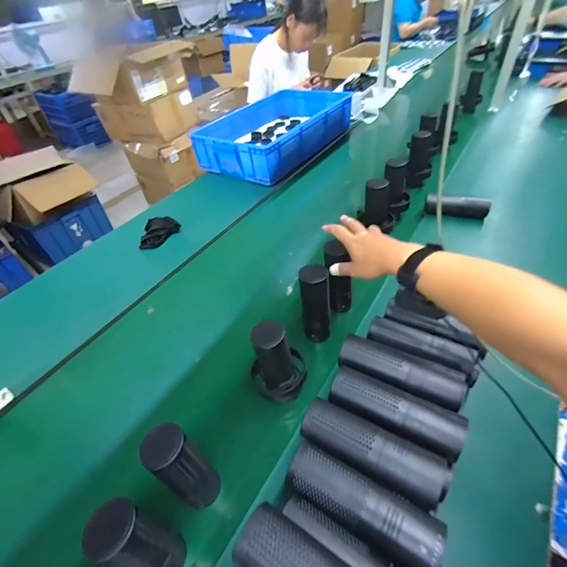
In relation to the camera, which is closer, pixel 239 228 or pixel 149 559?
pixel 149 559

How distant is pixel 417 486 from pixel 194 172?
221.2 centimetres

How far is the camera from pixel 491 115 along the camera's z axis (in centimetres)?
150.8

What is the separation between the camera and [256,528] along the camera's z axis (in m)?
0.289

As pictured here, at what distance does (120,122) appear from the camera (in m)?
2.214

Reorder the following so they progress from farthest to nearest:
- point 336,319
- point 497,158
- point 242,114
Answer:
point 242,114 > point 497,158 > point 336,319

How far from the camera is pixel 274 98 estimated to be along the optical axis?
4.947 feet

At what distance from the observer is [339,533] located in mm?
320

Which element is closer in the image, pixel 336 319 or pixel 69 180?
pixel 336 319

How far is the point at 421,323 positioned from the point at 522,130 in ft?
4.315

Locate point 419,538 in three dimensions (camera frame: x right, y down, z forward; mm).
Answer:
(130, 244, 302)

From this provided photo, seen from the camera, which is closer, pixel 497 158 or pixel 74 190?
pixel 497 158

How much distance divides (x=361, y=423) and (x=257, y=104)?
4.862 feet

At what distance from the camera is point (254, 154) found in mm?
1099

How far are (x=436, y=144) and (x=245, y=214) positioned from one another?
2.563 ft

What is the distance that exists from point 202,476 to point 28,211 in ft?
6.926

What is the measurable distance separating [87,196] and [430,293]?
7.894 ft

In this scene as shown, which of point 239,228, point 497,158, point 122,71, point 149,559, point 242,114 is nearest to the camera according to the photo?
point 149,559

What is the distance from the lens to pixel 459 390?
1.320 feet

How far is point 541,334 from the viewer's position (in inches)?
11.76

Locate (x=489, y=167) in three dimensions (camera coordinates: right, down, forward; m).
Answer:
(0.830, -0.469, 1.271)

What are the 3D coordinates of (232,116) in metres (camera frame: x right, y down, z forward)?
(-0.228, -0.742, 1.402)

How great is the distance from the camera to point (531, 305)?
12.13 inches
